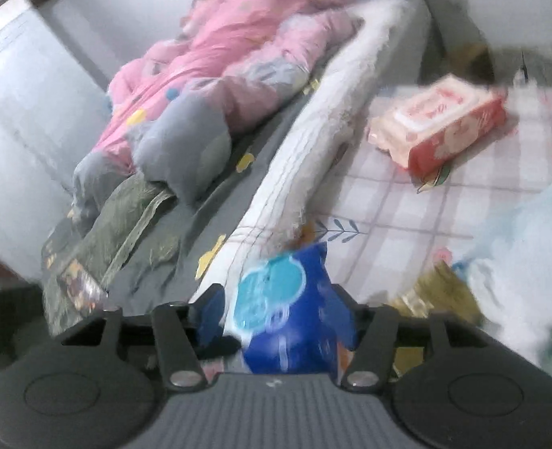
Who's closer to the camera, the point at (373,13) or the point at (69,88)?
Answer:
point at (373,13)
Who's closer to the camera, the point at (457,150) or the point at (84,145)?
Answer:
point at (457,150)
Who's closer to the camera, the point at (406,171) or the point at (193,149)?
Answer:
point at (406,171)
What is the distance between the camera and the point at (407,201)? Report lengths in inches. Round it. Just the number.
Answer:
13
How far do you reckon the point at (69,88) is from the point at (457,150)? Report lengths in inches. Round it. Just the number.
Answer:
119
